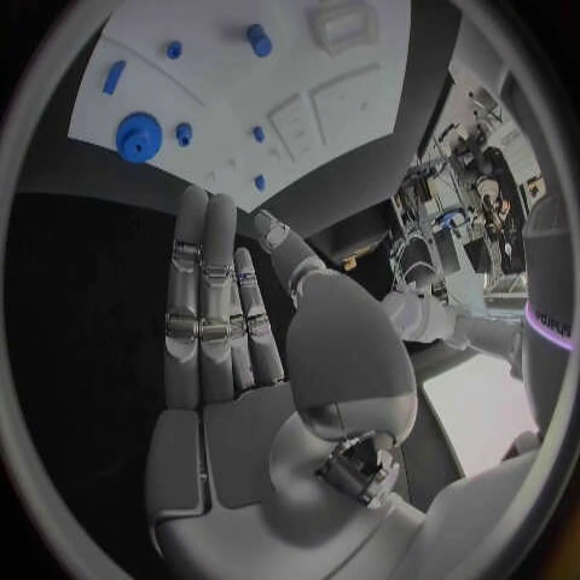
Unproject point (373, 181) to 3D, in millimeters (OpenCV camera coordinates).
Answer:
(288, -281, 442)

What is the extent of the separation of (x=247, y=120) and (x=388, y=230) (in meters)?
1.405

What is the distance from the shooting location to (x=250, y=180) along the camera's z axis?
0.977 feet

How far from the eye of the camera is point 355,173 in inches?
15.02

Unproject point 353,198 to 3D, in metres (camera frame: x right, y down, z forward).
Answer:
(0.245, -0.263, 0.525)

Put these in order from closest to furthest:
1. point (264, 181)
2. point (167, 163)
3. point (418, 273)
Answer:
point (167, 163) < point (264, 181) < point (418, 273)

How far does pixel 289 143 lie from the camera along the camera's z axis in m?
0.233

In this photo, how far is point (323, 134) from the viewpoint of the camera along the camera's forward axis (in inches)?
9.21

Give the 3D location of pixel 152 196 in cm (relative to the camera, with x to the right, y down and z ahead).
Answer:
(-24.2, -13.6, 22.1)

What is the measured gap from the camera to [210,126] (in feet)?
0.533

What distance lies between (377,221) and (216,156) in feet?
4.468

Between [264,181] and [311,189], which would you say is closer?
[264,181]

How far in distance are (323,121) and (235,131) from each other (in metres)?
0.140

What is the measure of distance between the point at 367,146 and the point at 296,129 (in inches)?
7.59

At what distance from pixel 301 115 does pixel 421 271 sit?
127.6 cm

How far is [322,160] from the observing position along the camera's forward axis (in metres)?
0.301

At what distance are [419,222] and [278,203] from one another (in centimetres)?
112.3

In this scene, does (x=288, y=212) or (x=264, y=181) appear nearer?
(x=264, y=181)

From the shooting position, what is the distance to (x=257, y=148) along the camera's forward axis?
0.229 m

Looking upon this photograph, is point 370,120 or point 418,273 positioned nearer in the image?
point 370,120

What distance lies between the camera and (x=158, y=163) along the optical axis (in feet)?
0.556

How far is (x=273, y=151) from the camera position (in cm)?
24.8

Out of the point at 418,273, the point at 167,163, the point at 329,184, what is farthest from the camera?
the point at 418,273
